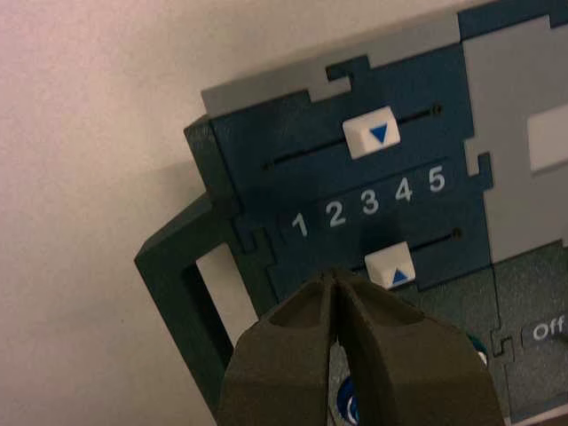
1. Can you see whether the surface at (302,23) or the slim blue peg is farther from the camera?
The camera can't see the slim blue peg from here.
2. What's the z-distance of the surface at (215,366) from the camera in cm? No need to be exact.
Looking through the camera, the surface at (215,366) is about 17 centimeters away.
